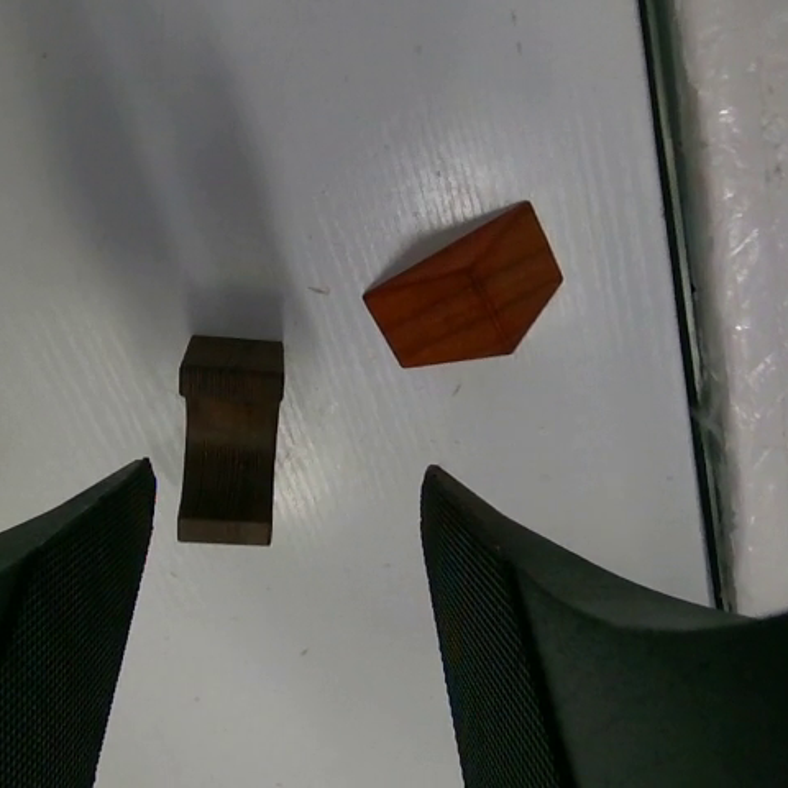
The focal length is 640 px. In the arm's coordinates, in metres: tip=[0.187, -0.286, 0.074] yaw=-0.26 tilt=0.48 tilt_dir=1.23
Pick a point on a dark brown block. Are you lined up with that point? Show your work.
Dark brown block: pixel (230, 376)
Going straight down, the gripper lands at: (285, 405)
Error right in the picture ≈ -0.016 m
Error up in the picture ≈ 0.009 m
Picture right, in the arm's axes = (cos(yaw), sin(yaw)) = (cos(-0.26), sin(-0.26)) = (0.966, -0.257)
Picture up, in the arm's axes = (-sin(yaw), cos(yaw)) = (0.257, 0.966)
Move = error right · picture right + error up · picture up = -0.016 · (0.966, -0.257) + 0.009 · (0.257, 0.966) = (-0.013, 0.013) m
New position = tip + move = (0.187, -0.286) + (-0.013, 0.013) = (0.174, -0.273) m
Distance to move = √((-0.013)² + 0.013²) = 0.018 m
Lined up (within 0.02 m)? 0.018 < 0.02, so yes
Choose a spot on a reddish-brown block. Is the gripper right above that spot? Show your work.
Reddish-brown block: pixel (467, 304)
Going straight down, the gripper lands at: (285, 405)
Error right in the picture ≈ 0.051 m
Error up in the picture ≈ 0.028 m
Picture right, in the arm's axes = (cos(yaw), sin(yaw)) = (cos(-0.26), sin(-0.26)) = (0.966, -0.257)
Picture up, in the arm's axes = (-sin(yaw), cos(yaw)) = (0.257, 0.966)
Move = error right · picture right + error up · picture up = 0.051 · (0.966, -0.257) + 0.028 · (0.257, 0.966) = (0.056, 0.014) m
New position = tip + move = (0.187, -0.286) + (0.056, 0.014) = (0.243, -0.272) m
Distance to move = √(0.056² + 0.014²) = 0.058 m
Lined up (within 0.02 m)? 0.058 ≥ 0.02, so no
